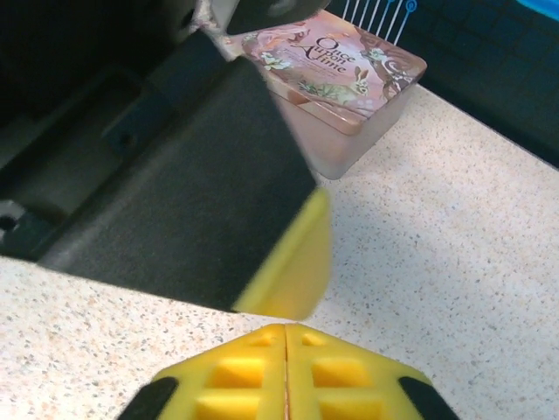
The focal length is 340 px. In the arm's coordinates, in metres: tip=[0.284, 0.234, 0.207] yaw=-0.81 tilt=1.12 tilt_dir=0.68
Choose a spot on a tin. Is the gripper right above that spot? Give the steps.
Tin: at (336, 66)
Going straight down, the gripper lands at: (285, 340)
Gap right in the picture ≈ 0.077 m
Gap up in the picture ≈ 0.338 m
Picture right, in the arm's axes = (cos(yaw), sin(yaw)) = (cos(-0.81), sin(-0.81)) = (0.689, -0.724)
Picture up, in the arm's axes = (-sin(yaw), cos(yaw)) = (0.724, 0.689)
Move = gap right · picture right + gap up · picture up = 0.077 · (0.689, -0.724) + 0.338 · (0.724, 0.689) = (0.298, 0.177) m
New position = tip + move = (0.284, 0.234) + (0.298, 0.177) = (0.582, 0.411) m
Distance to move = √(0.298² + 0.177²) = 0.347 m
Lined up (within 0.02 m)? 0.347 ≥ 0.02, so no
